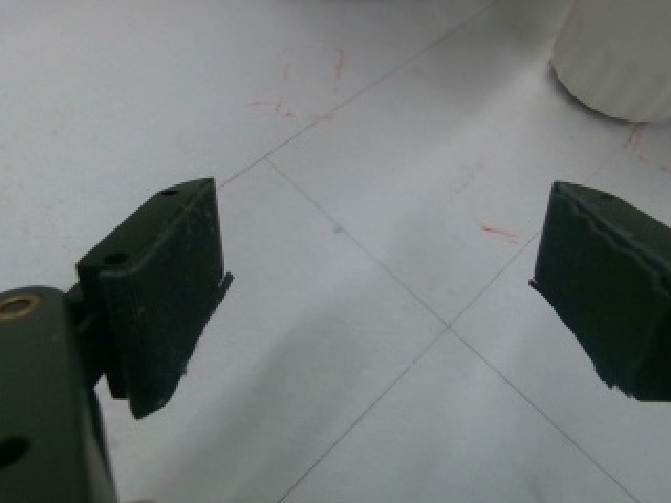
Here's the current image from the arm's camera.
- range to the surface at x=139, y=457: 125 millimetres.
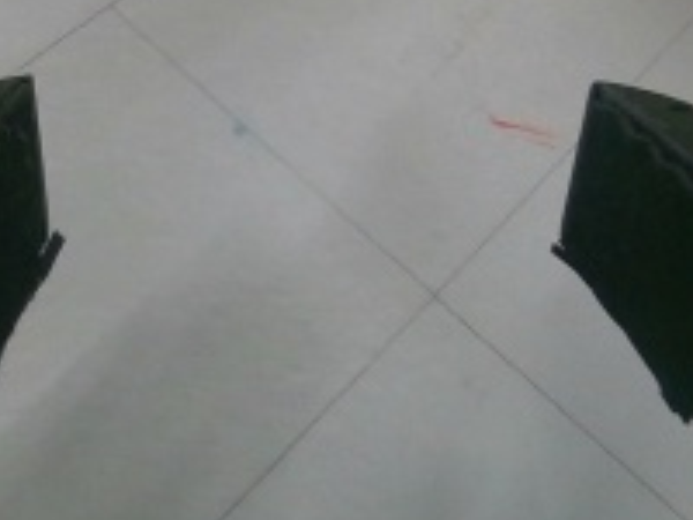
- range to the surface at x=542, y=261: 147 millimetres.
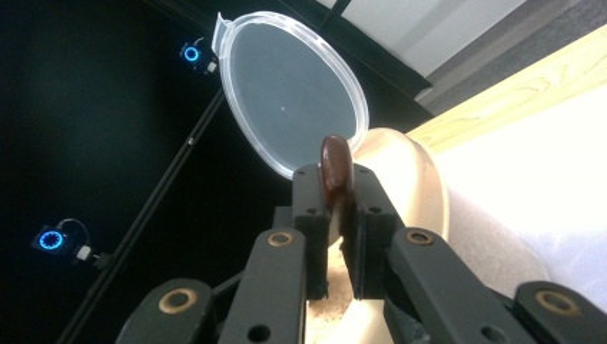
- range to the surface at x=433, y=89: 1887 millimetres.
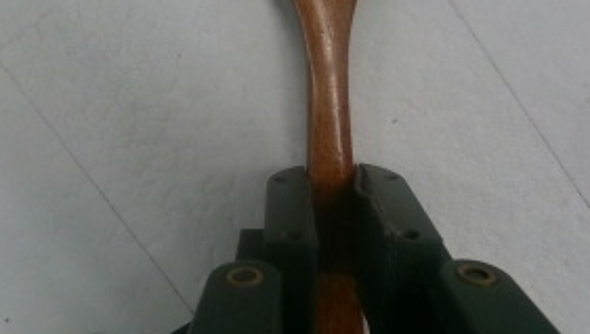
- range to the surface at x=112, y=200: 110 millimetres.
